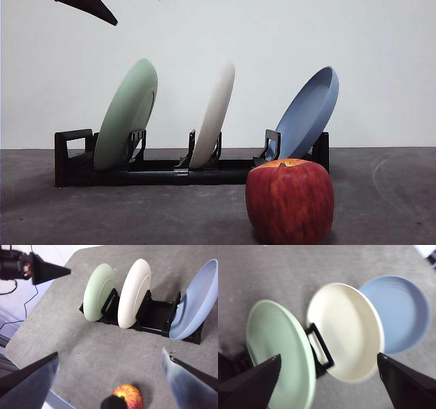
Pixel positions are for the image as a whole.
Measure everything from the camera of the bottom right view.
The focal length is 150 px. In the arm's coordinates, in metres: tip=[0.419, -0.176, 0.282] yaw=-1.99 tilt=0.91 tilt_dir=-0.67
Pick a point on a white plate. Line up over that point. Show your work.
White plate: pixel (345, 331)
Where the gripper would land: (307, 386)
Error right in the image ~ 0.082 m
Error up in the image ~ 0.122 m
Image right, in the arm's axes = (cos(yaw), sin(yaw)) = (cos(-1.99), sin(-1.99)) = (-0.407, -0.913)
Image up, in the arm's axes = (-sin(yaw), cos(yaw)) = (0.913, -0.407)
Move = error right * image right + error up * image up = 0.082 * (-0.407, -0.913) + 0.122 * (0.913, -0.407) = (0.078, -0.125) m
Goal = tip + move = (0.419, -0.176) + (0.078, -0.125) = (0.497, -0.301) m
Length of the move = sqrt(0.078**2 + (-0.125)**2) = 0.147 m
Lined up already (within 0.02 m)? 0.147 >= 0.02, so no
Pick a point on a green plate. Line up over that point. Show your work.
Green plate: pixel (281, 334)
Where the gripper would land: (307, 386)
Error right in the image ~ -0.046 m
Error up in the image ~ 0.087 m
Image right, in the arm's axes = (cos(yaw), sin(yaw)) = (cos(-1.99), sin(-1.99)) = (-0.407, -0.913)
Image up, in the arm's axes = (-sin(yaw), cos(yaw)) = (0.913, -0.407)
Move = error right * image right + error up * image up = -0.046 * (-0.407, -0.913) + 0.087 * (0.913, -0.407) = (0.098, 0.007) m
Goal = tip + move = (0.419, -0.176) + (0.098, 0.007) = (0.517, -0.169) m
Length of the move = sqrt(0.098**2 + 0.007**2) = 0.098 m
Lined up already (within 0.02 m)? 0.098 >= 0.02, so no
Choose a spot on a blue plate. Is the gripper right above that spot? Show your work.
Blue plate: pixel (400, 313)
Where the gripper would land: (307, 386)
Error right in the image ~ 0.230 m
Error up in the image ~ 0.186 m
Image right, in the arm's axes = (cos(yaw), sin(yaw)) = (cos(-1.99), sin(-1.99)) = (-0.407, -0.913)
Image up, in the arm's axes = (-sin(yaw), cos(yaw)) = (0.913, -0.407)
Move = error right * image right + error up * image up = 0.230 * (-0.407, -0.913) + 0.186 * (0.913, -0.407) = (0.076, -0.286) m
Goal = tip + move = (0.419, -0.176) + (0.076, -0.286) = (0.495, -0.462) m
Length of the move = sqrt(0.076**2 + (-0.286)**2) = 0.296 m
Lined up (within 0.02 m)? 0.296 >= 0.02, so no
